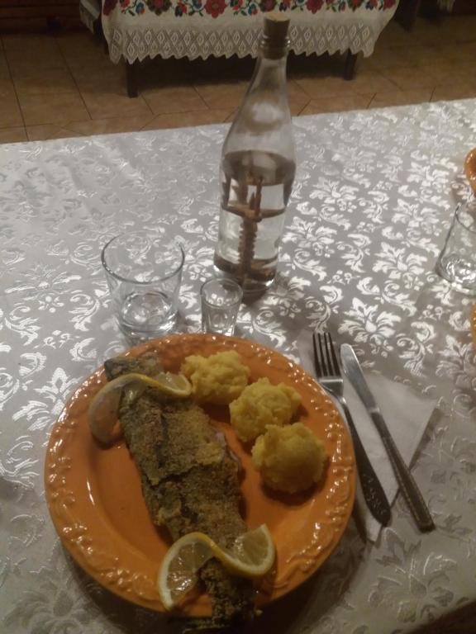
Prompt: Could you tell me the width of the orange ceramic plate located at (x=121, y=508), in centimetres? Use a full sentence.
Response: The true width of the orange ceramic plate located at (x=121, y=508) is 24.8 centimetres.

Prompt: How broad is the clear glass bottle located at (x=259, y=169), in centimetres? Use a full sentence.
Response: From the image, the width of the clear glass bottle located at (x=259, y=169) is estimated at 7.4 centimetres.

Prompt: Which has the larger distance to the camera, the lemon slice located at (x=205, y=548) or the metal fork located at (x=337, y=392)? Use a full sentence.
Response: In this photo, of the lemon slice located at (x=205, y=548) and the metal fork located at (x=337, y=392), the more distant one is the metal fork.

